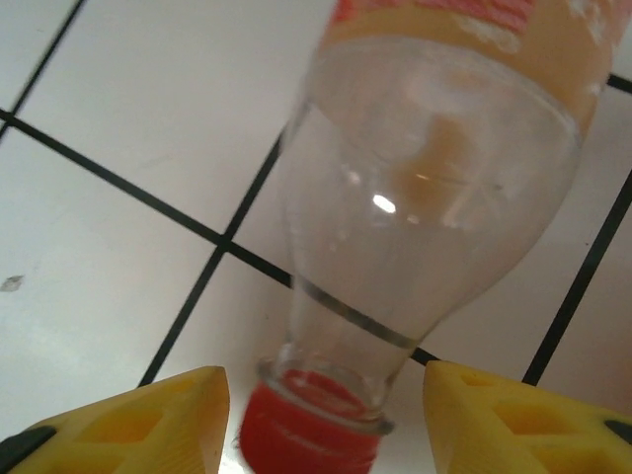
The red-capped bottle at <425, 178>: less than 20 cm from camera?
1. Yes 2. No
1.
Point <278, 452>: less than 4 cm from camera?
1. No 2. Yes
1.
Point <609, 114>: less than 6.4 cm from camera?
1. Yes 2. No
2.
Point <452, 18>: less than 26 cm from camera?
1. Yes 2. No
1.
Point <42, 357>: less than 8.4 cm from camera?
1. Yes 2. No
2.
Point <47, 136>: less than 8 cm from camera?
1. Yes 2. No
2.
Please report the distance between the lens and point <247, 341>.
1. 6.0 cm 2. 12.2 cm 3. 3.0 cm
2.
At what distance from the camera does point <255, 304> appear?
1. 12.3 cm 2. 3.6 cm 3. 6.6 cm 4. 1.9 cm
1.
